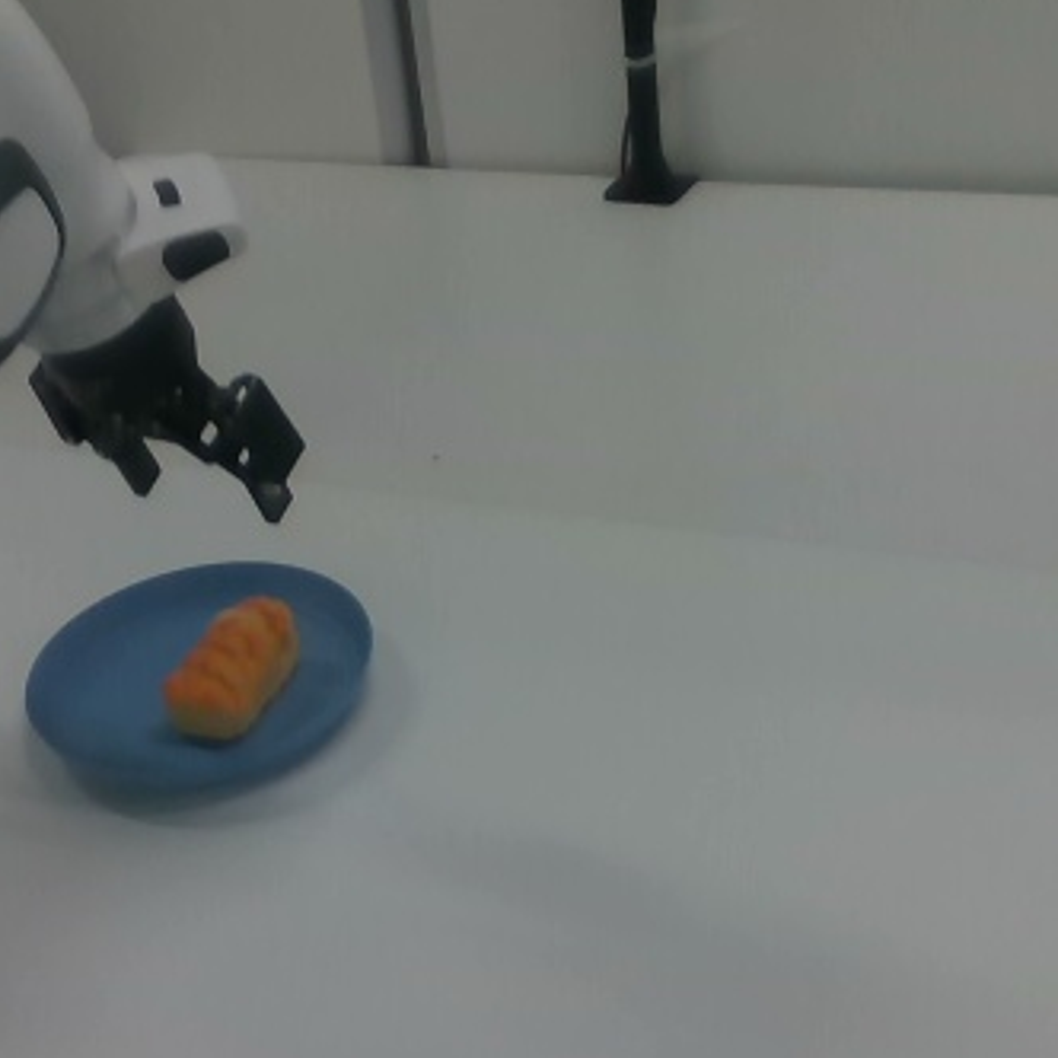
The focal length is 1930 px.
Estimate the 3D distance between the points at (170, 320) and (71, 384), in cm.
5.9
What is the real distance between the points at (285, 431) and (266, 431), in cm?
1.6
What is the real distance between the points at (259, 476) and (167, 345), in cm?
9.6
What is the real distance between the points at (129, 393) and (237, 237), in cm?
10.0
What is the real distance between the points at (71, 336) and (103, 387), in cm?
4.4
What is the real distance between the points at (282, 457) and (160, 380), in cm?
8.0
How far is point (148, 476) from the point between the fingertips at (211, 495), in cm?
4.4
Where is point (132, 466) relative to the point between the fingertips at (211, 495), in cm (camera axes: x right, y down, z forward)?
-4.5, -1.6, 0.2
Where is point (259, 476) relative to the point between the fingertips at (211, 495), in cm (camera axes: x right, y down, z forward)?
3.3, -0.7, -6.3
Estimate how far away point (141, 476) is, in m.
1.11
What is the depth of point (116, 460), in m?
1.09
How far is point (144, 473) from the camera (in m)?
1.11
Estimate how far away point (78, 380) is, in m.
0.97
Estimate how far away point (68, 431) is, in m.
1.08
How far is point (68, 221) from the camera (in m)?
0.89
